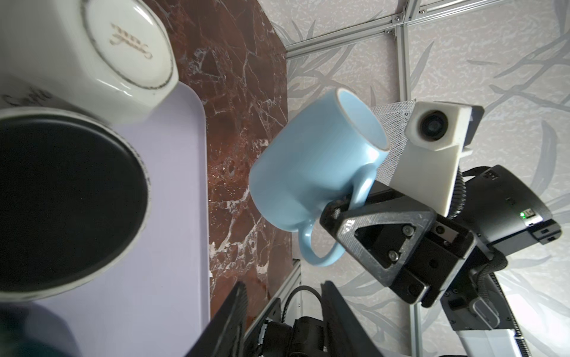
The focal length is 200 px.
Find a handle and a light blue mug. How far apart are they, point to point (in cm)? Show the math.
Handle: at (363, 179), depth ~ 12.7 cm
Light blue mug: at (319, 162), depth ~ 12.6 cm
Offset across the image ~ 2.9 cm
Depth offset = 12.7 - 12.6 = 0.1 cm
Straight-line distance = sqrt(offset across the image**2 + depth offset**2) = sqrt(2.9**2 + 0.1**2) = 2.9 cm
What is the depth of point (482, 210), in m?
0.187
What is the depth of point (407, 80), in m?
0.602
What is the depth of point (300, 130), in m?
0.130
